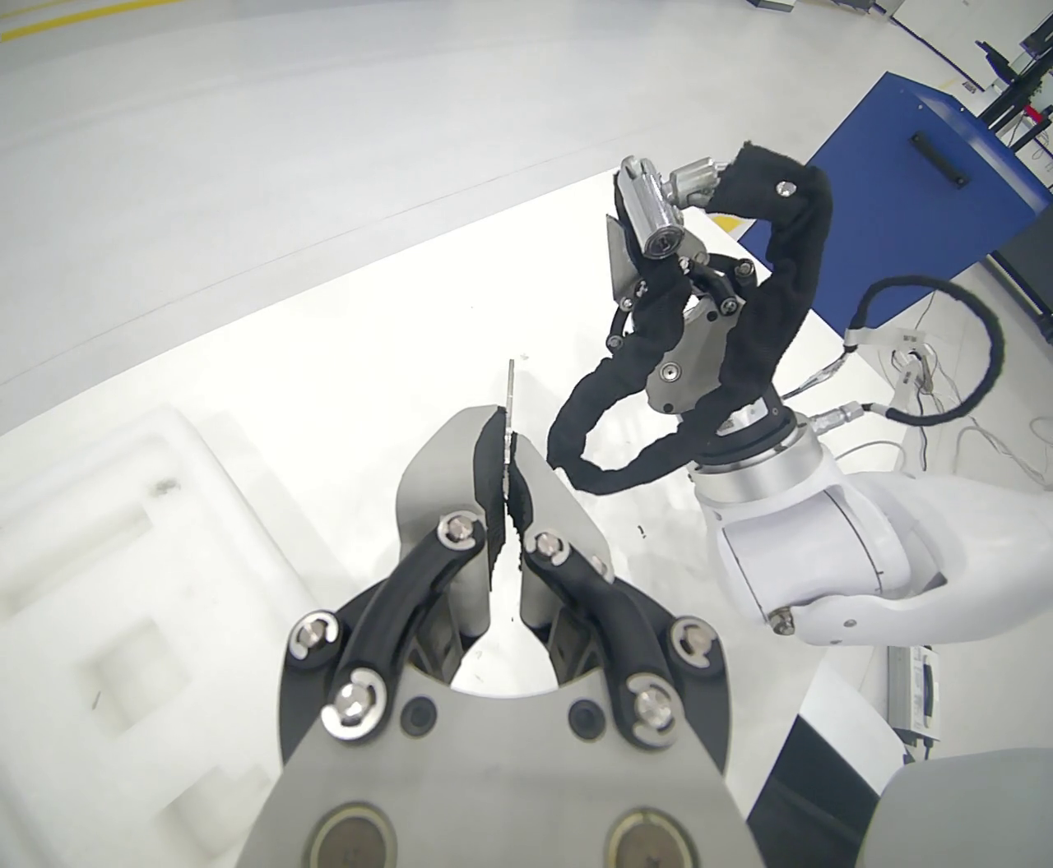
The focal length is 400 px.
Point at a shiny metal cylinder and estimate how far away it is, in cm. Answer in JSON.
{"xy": [656, 221], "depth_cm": 16.6}
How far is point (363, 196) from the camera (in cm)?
131.4
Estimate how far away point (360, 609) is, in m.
0.08
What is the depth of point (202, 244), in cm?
109.7
